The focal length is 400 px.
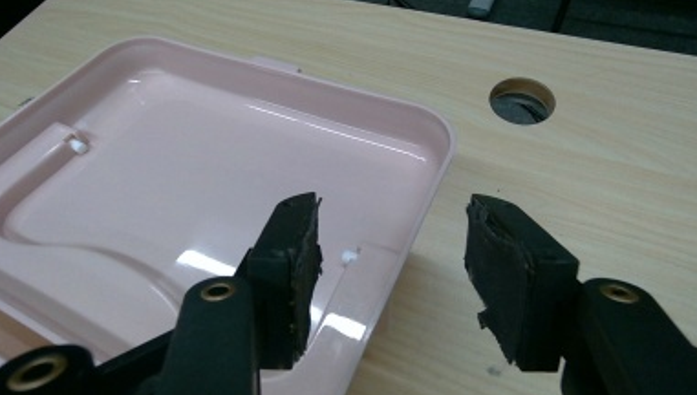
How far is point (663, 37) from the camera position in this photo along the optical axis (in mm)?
1107

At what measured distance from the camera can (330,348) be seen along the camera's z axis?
0.142 meters

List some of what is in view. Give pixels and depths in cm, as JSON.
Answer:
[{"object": "lid", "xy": [154, 191], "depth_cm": 20.7}]

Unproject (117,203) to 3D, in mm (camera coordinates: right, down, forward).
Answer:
(-117, 3, 204)

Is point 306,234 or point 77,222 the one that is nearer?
point 306,234

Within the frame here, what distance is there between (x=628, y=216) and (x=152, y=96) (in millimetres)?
310

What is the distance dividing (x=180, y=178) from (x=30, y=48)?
1.224 feet

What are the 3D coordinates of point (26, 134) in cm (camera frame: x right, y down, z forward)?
(-17.0, -3.3, 21.3)

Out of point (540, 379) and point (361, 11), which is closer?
point (540, 379)

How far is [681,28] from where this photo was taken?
1113 mm

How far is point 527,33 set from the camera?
0.343 metres

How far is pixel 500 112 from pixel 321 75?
15.5 cm

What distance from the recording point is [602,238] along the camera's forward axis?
0.807 ft

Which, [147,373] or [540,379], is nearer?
[147,373]

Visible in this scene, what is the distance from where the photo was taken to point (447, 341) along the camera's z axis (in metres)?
0.231

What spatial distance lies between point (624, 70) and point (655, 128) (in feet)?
0.196

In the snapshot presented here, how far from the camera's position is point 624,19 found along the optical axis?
45.70 inches

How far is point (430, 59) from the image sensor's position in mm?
344
